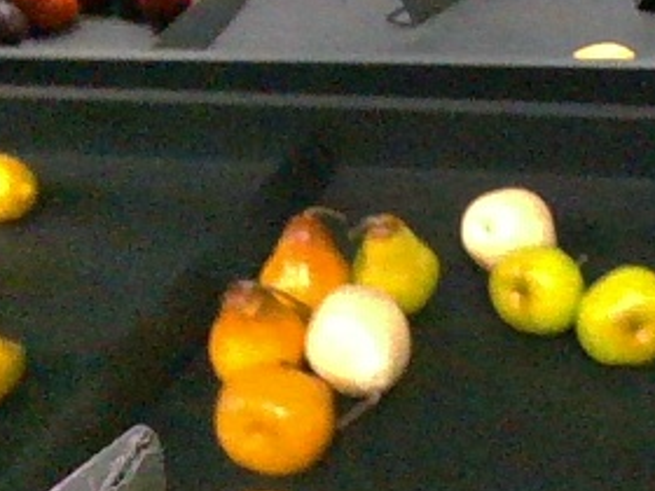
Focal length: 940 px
> Between the spot at pixel column 349, row 443 and the spot at pixel column 359, row 281, which is at greater depth? Tell me briefly.
the spot at pixel column 359, row 281
> Between the spot at pixel column 26, row 185 and the spot at pixel column 225, row 445, which is at greater depth? Tell me briefly.
the spot at pixel column 26, row 185
> Between the spot at pixel column 593, row 475 and the spot at pixel column 281, row 309, which is at greater depth? Tell me briefly.
the spot at pixel column 281, row 309
> Give the depth of the spot at pixel column 497, row 253 relative to the camera. Tell me briefly.
It's roughly 79.2 centimeters from the lens.
> dist the spot at pixel column 225, row 445 to the spot at pixel column 281, row 309? Tell me briefly.
That's roughly 12.5 centimeters.
> In three-dimensional space, how far apart are the spot at pixel column 26, row 185 and the spot at pixel column 593, row 475? Tell me briefly.
About 65.7 centimeters, straight-line.
